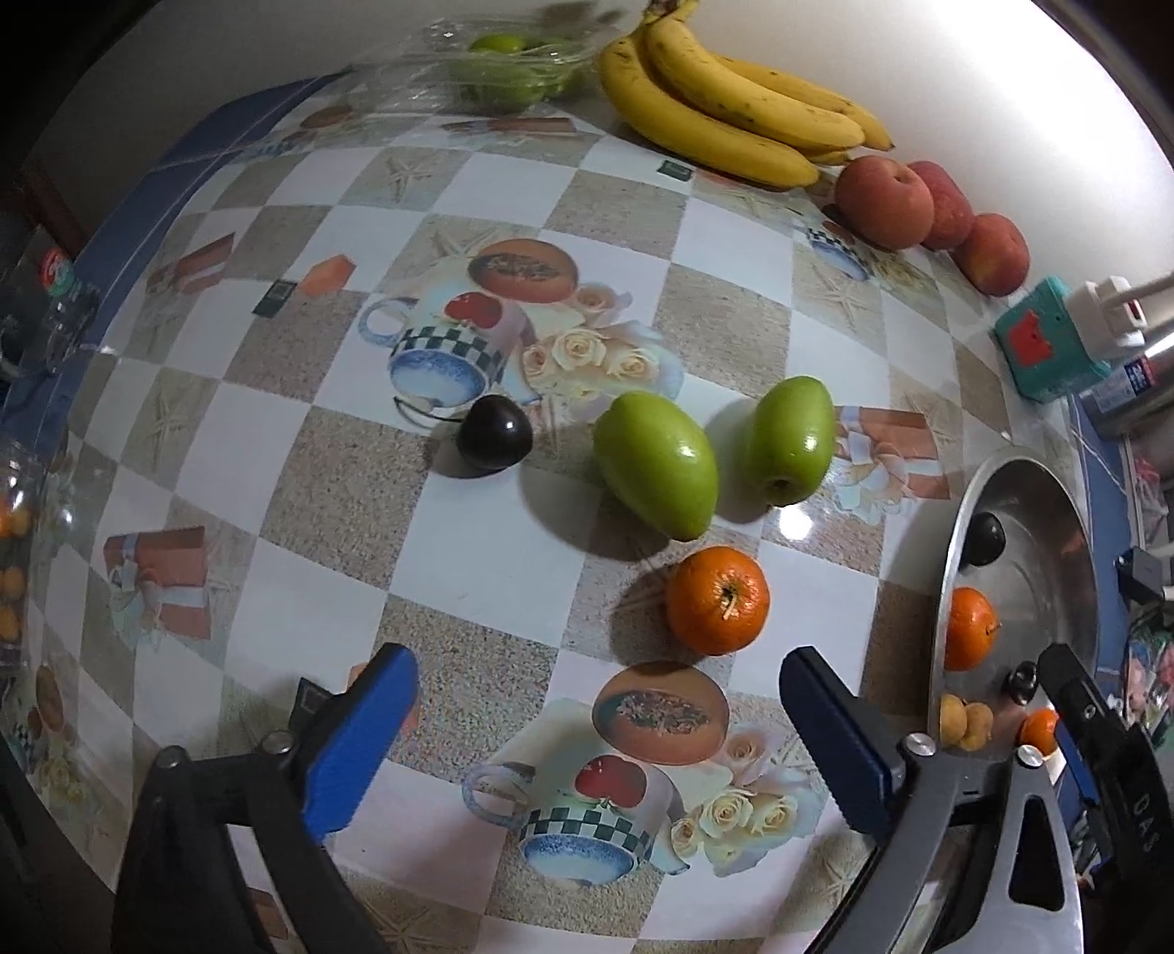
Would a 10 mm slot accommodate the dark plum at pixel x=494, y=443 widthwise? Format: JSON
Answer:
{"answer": false}
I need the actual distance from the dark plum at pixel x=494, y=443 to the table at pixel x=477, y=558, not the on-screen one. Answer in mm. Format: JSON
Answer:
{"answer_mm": 42}
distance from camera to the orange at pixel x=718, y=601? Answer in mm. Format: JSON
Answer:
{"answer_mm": 137}
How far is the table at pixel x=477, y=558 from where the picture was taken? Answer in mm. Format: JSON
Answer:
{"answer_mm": 159}
